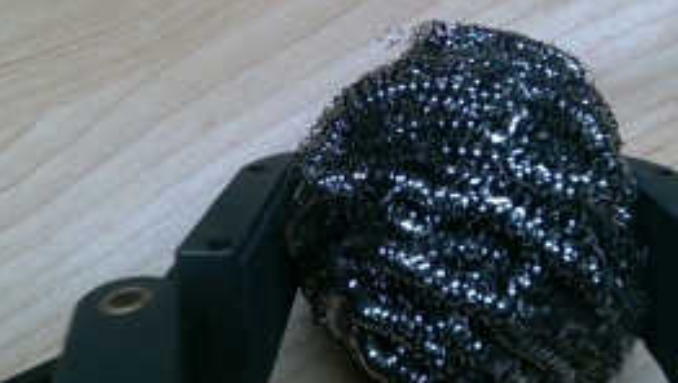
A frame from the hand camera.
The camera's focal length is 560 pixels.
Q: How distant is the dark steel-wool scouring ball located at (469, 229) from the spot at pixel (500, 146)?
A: 11 millimeters
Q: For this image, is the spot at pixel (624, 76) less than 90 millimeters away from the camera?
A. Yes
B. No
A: B.
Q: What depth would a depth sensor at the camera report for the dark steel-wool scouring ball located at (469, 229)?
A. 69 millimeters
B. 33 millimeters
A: A.
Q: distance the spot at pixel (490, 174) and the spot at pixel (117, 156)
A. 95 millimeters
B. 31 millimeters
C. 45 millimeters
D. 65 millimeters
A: A.
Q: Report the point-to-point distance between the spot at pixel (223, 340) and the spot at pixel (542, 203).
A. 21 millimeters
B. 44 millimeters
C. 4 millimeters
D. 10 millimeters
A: B.
